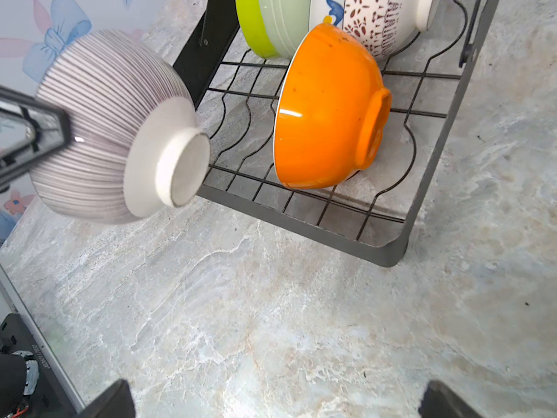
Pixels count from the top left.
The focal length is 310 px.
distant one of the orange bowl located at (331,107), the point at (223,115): the point at (223,115)
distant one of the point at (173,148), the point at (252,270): the point at (252,270)
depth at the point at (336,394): 229 millimeters
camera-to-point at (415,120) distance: 287 millimeters
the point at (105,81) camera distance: 157 millimeters
